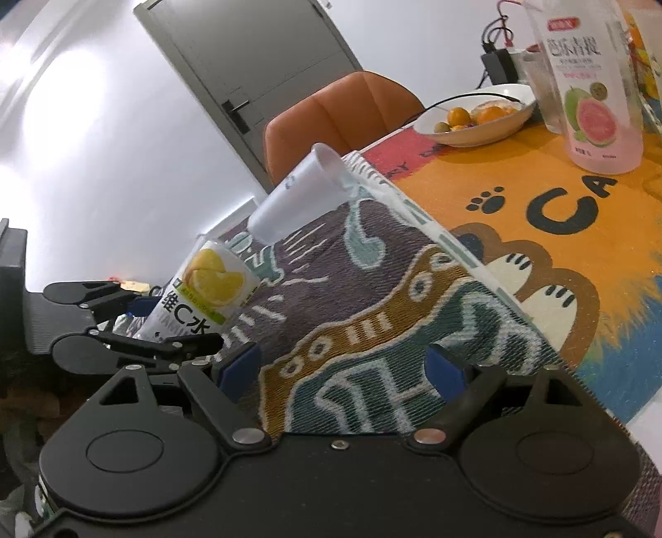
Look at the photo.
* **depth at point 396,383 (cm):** 17
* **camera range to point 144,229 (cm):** 166
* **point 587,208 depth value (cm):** 18
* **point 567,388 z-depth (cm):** 7
